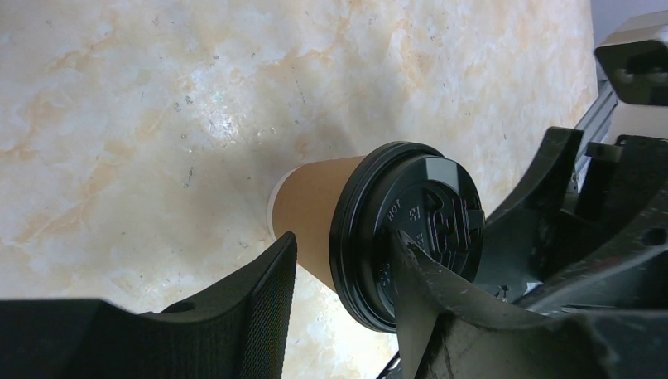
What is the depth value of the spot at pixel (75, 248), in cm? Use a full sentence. The camera sees the spot at pixel (75, 248) at a depth of 16.7 cm.
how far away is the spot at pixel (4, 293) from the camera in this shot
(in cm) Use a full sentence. The spot at pixel (4, 293) appears at a camera distance of 15.4 cm.
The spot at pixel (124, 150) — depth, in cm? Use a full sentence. The camera sees the spot at pixel (124, 150) at a depth of 17.5 cm.
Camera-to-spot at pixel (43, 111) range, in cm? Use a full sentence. The depth of the spot at pixel (43, 111) is 15.5 cm.
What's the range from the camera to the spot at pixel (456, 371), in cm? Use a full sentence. The distance from the camera to the spot at pixel (456, 371) is 6.0 cm.
